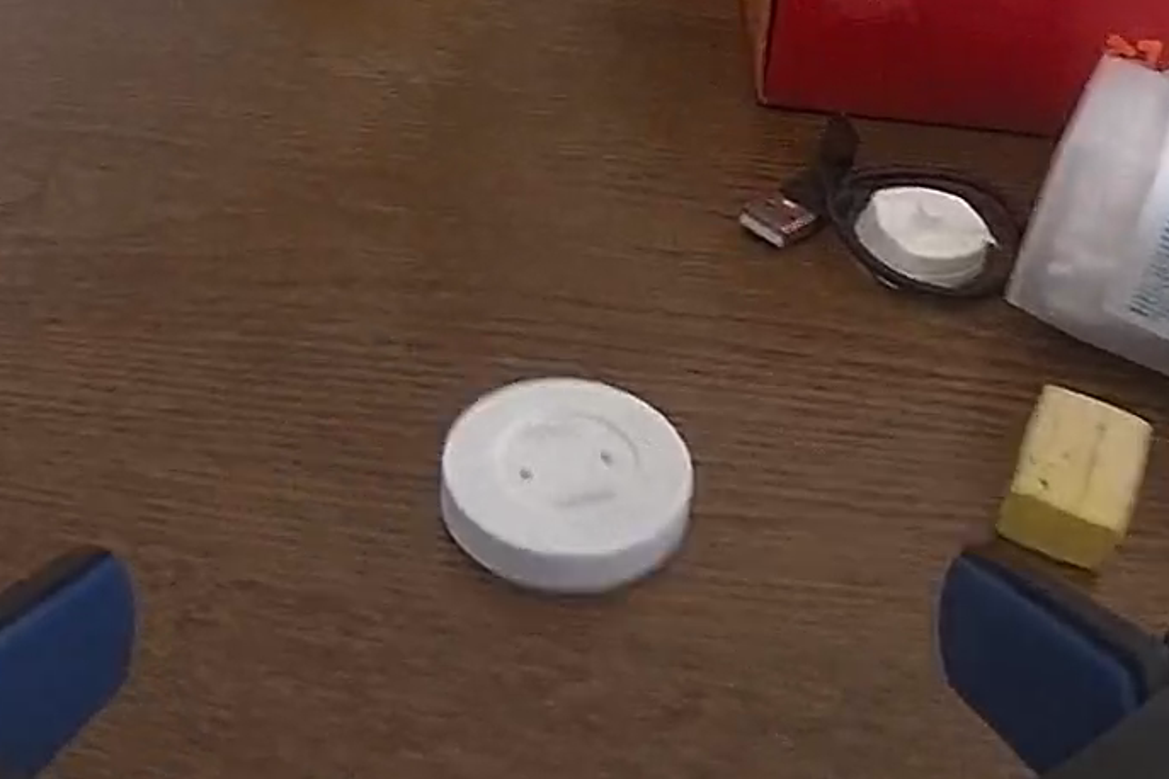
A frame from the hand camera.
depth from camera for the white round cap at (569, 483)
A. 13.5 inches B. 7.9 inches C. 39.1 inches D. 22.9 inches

B. 7.9 inches

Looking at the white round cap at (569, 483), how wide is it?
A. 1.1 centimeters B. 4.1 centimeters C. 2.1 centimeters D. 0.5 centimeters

B. 4.1 centimeters

